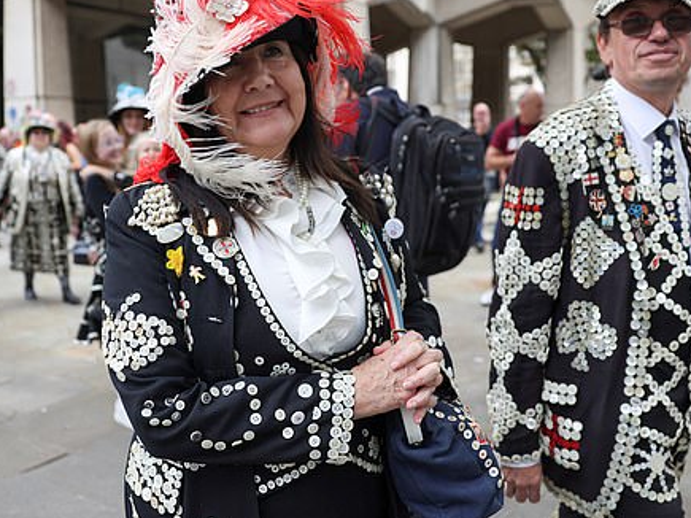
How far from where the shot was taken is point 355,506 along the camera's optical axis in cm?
154

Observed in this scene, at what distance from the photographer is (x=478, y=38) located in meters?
19.6

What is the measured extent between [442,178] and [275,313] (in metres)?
2.36

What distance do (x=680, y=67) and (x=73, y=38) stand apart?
55.4 ft

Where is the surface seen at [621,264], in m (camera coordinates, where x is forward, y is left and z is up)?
(1.95, -0.72, -0.01)

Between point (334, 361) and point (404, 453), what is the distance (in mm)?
217

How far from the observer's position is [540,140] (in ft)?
6.63

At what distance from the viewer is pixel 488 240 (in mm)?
11393

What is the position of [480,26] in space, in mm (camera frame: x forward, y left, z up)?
(19262, -3517, 6059)

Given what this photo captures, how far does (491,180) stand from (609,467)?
13.4m

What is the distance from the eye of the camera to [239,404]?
1.33 meters

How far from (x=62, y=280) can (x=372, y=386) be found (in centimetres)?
687

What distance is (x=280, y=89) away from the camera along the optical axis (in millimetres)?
1495

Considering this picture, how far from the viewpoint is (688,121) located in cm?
224

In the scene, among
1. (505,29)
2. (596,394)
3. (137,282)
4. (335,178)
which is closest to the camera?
(137,282)

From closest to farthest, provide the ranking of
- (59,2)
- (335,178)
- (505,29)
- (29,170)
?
(335,178) → (29,170) → (59,2) → (505,29)

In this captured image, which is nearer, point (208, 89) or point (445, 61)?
point (208, 89)

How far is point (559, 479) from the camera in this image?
2.09 m

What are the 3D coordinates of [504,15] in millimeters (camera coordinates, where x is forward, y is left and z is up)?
(18787, -4042, 6201)

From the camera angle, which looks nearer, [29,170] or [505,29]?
[29,170]

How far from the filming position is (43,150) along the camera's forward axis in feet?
25.1

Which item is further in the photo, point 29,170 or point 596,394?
point 29,170

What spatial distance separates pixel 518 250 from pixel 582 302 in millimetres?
217
